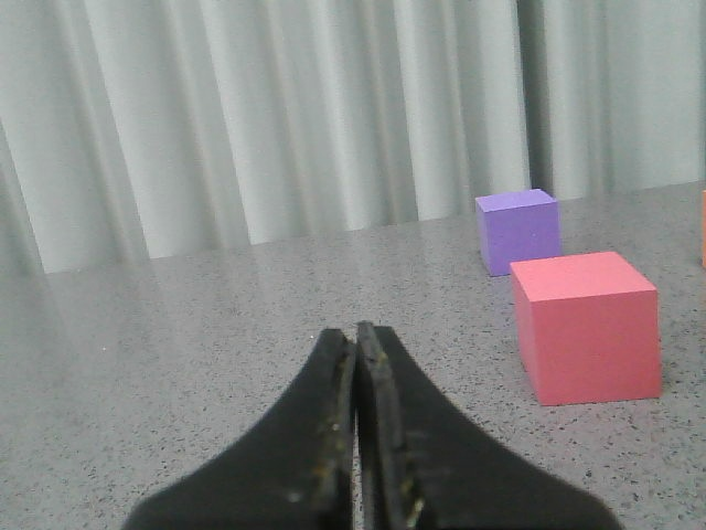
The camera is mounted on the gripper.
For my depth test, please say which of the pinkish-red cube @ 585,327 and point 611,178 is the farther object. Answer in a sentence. Point 611,178 sits farther back.
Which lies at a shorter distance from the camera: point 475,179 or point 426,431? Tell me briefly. point 426,431
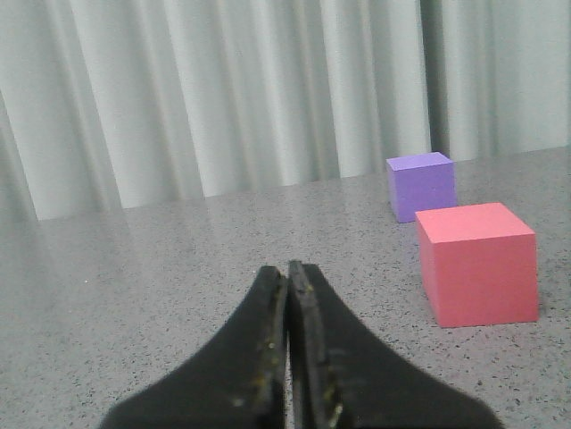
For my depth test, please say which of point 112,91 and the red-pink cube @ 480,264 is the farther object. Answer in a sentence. Point 112,91 sits farther back.
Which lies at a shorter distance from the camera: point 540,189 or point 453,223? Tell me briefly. point 453,223
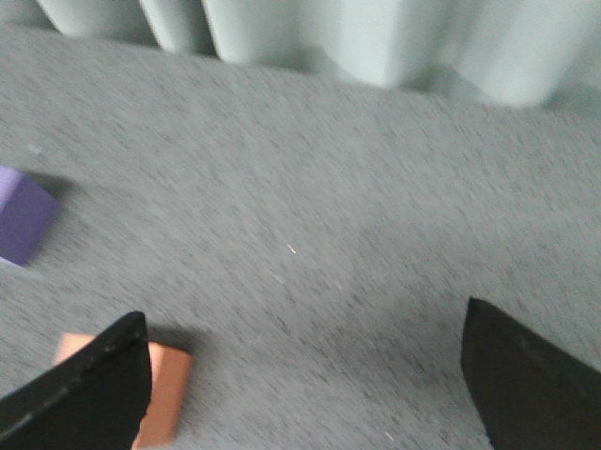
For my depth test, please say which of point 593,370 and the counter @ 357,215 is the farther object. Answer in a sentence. The counter @ 357,215 sits farther back.
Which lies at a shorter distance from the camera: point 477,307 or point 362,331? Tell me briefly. point 477,307
